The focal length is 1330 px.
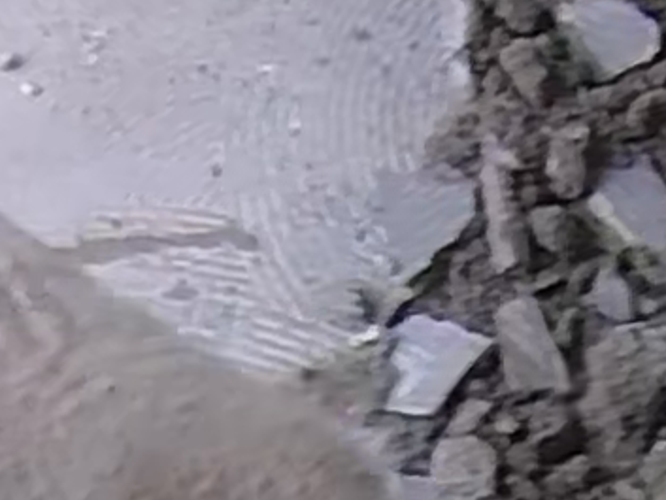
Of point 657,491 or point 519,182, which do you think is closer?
point 657,491

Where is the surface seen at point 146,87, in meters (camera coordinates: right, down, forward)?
(-0.135, -0.118, 0.989)

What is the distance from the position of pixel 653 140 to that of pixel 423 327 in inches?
8.35

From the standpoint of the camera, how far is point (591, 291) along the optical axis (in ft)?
2.739

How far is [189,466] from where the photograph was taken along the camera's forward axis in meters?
0.172

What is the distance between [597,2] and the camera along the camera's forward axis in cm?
94.1

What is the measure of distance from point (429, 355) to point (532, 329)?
6.6 centimetres

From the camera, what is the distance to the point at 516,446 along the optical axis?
78.7 cm

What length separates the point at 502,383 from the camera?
0.799m

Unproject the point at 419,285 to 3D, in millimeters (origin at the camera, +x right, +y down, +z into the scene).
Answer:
(56, 23, 857)

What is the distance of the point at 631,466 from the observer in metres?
0.789

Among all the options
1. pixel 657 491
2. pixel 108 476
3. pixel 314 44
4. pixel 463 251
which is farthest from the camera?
pixel 314 44

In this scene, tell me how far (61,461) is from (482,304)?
675 millimetres

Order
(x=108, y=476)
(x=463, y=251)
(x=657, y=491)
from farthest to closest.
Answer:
(x=463, y=251)
(x=657, y=491)
(x=108, y=476)

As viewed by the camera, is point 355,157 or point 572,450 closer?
point 572,450

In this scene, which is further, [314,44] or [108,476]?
[314,44]

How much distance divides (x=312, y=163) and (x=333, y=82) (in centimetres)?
6.5

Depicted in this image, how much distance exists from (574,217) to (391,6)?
0.238 m

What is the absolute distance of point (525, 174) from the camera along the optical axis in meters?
0.869

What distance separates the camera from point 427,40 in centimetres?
96.1

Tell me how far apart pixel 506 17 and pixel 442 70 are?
0.193 feet

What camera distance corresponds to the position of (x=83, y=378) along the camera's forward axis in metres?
0.178

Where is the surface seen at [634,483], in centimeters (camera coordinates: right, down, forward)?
(17.9, 13.9, 77.9)
